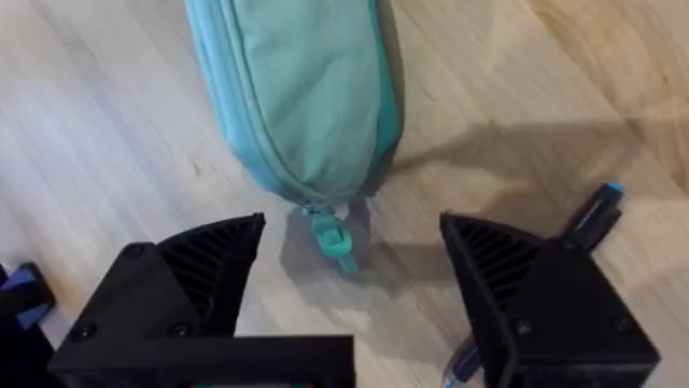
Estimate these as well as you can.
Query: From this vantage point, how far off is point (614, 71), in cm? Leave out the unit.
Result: 18.1
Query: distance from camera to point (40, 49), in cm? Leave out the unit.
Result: 30.3
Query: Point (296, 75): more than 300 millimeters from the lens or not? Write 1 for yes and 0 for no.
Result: 0
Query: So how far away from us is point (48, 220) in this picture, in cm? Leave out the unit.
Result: 33.0
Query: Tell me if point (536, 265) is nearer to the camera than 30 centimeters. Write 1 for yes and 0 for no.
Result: 1
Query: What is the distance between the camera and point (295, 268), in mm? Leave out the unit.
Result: 255
